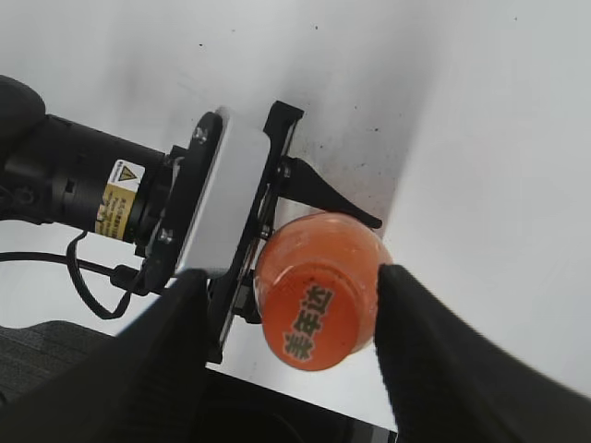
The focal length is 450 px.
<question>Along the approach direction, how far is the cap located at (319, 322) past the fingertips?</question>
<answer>That'd be 1.0 inches.</answer>
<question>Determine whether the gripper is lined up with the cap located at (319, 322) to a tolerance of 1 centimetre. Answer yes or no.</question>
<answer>No.</answer>
